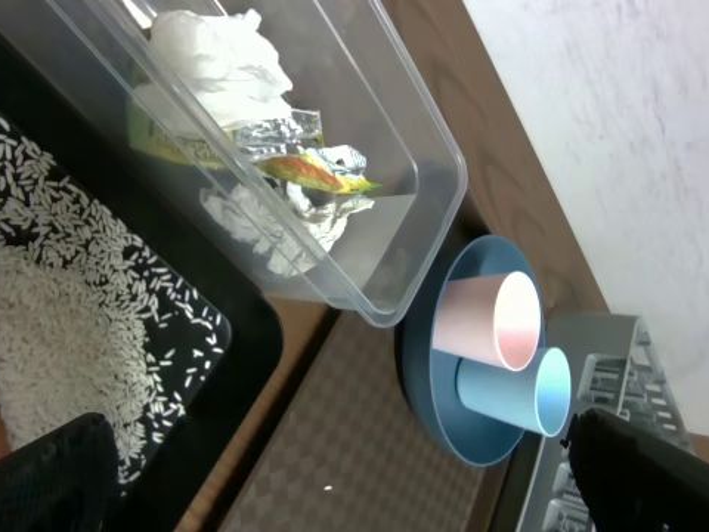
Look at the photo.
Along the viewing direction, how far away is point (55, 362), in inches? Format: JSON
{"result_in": 8.8}
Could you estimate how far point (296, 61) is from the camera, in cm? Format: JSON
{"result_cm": 30.1}
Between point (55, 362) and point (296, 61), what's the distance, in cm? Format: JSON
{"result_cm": 21.9}
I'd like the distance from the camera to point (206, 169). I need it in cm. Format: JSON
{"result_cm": 22.3}
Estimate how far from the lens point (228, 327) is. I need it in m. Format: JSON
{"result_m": 0.293}
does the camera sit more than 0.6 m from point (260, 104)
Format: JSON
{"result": false}
